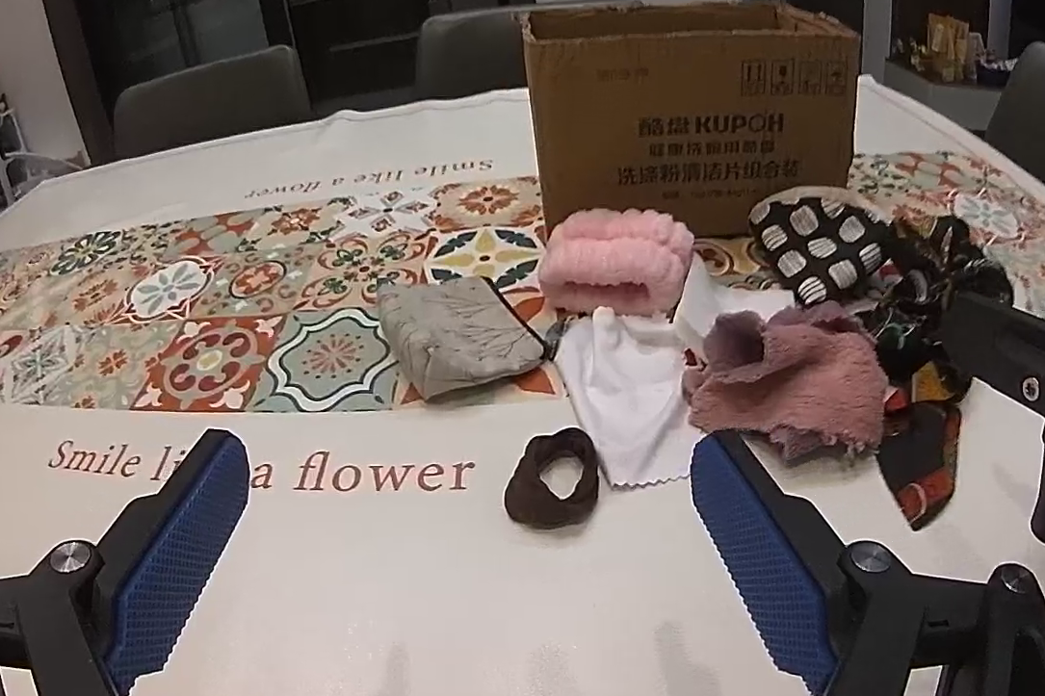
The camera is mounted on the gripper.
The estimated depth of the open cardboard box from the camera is 35.8 cm.
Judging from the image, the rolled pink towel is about 8.8 cm long.
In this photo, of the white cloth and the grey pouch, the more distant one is the grey pouch.
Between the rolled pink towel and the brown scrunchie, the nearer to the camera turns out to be the brown scrunchie.
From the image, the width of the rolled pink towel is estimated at 6.0 cm.
